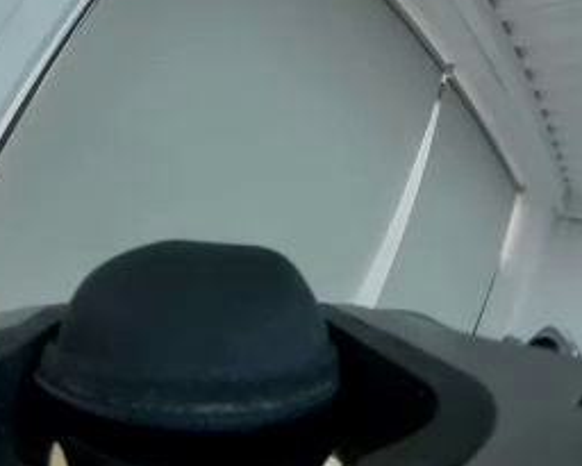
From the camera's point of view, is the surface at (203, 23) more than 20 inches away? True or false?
true
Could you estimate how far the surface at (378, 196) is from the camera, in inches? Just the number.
66.6
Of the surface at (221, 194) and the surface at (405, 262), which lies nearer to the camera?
surface at (221, 194)
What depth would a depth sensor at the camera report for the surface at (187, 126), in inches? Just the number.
37.1
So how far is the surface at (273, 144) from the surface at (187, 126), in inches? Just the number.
13.5
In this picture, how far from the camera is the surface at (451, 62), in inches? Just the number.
75.7
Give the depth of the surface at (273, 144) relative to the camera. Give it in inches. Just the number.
46.6
